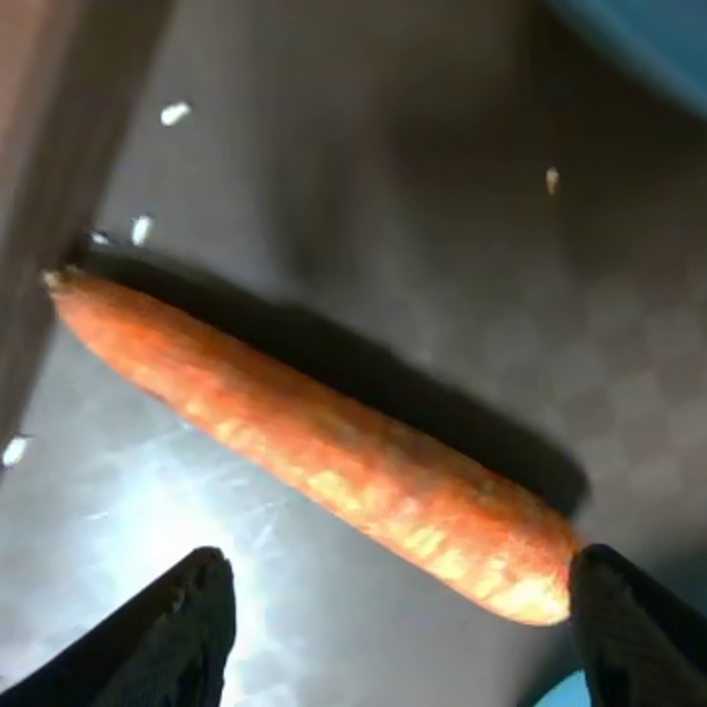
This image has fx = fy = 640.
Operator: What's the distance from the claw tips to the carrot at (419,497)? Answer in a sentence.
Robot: Measured at the fingertips, my distance to the carrot is 4 centimeters.
